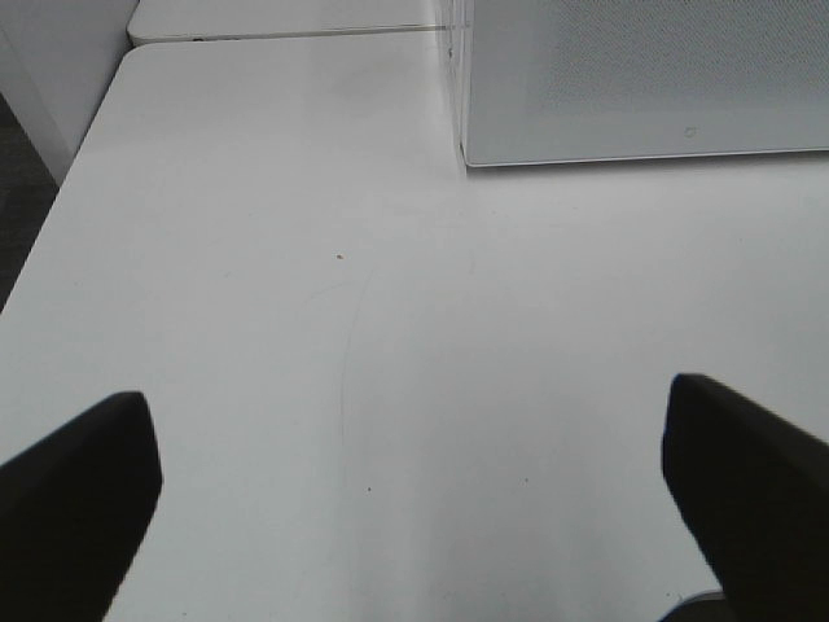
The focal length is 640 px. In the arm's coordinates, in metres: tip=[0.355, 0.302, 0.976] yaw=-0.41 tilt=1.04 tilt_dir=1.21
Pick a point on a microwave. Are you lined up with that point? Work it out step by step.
Microwave: at (560, 80)
Spot straight below the gripper: below the picture
Gap right in the picture ≈ 0.102 m
Gap up in the picture ≈ 0.366 m
Picture right, in the arm's axes = (cos(yaw), sin(yaw)) = (cos(-0.41), sin(-0.41)) = (0.917, -0.399)
Picture up, in the arm's axes = (-sin(yaw), cos(yaw)) = (0.399, 0.917)
Move = gap right * picture right + gap up * picture up = 0.102 * (0.917, -0.399) + 0.366 * (0.399, 0.917) = (0.240, 0.295) m
New position = tip + move = (0.355, 0.302) + (0.240, 0.295) = (0.595, 0.597) m
Length of the move = sqrt(0.240^2 + 0.295^2) = 0.380 m
Lined up (within 0.02 m)? 0.380 >= 0.02, so no
